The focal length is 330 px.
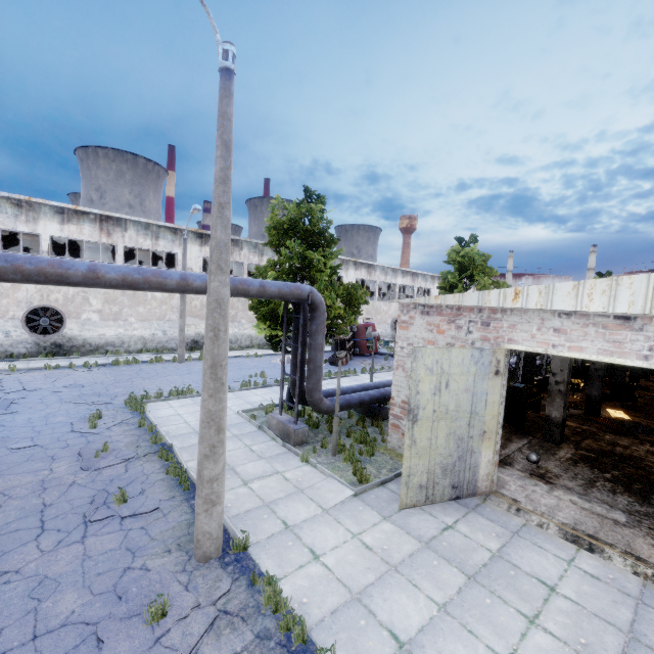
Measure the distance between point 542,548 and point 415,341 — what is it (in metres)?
5.75

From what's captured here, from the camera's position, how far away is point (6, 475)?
26.9 feet

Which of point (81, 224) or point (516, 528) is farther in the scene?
point (81, 224)

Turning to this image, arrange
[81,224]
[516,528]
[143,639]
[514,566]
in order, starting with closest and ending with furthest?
[143,639] < [514,566] < [516,528] < [81,224]

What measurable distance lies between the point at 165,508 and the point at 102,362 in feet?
59.0

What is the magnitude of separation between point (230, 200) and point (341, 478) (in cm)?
753

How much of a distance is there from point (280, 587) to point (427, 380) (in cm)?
488

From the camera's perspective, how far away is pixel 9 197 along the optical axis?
19.8 meters

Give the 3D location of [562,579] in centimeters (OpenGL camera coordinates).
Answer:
(437, -469, -606)

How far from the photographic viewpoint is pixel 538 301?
7578 millimetres

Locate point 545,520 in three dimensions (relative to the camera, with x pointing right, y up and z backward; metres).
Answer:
(5.10, -4.53, -7.65)

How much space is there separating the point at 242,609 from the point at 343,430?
7.69m

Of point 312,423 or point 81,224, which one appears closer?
point 312,423

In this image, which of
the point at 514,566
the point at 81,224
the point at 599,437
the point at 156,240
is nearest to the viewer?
the point at 514,566

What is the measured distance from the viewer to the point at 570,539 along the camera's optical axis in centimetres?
714

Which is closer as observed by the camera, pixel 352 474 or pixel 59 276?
pixel 59 276

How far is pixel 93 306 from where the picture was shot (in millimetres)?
22953

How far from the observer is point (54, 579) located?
5383 mm

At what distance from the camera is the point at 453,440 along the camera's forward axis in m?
7.98

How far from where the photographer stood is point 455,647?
15.5 ft

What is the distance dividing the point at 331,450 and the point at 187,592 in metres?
5.65

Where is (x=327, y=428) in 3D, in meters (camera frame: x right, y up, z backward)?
(0.02, -3.82, -12.30)

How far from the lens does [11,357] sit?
20.5 meters
